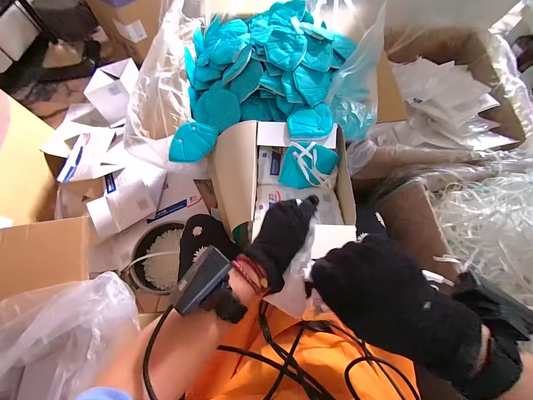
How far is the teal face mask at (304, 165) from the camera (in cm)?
52.8
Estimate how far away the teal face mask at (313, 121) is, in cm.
53.8
